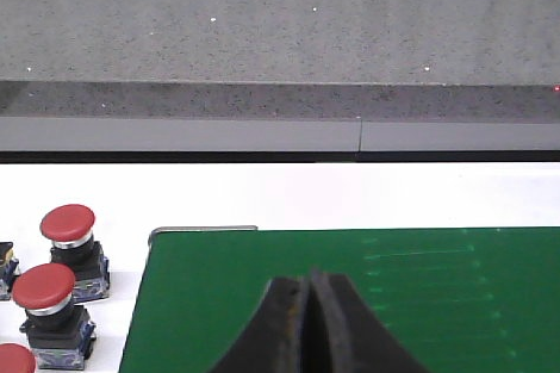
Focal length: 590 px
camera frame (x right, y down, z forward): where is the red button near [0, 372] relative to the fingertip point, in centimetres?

(-17.0, 7.4, 21.6)

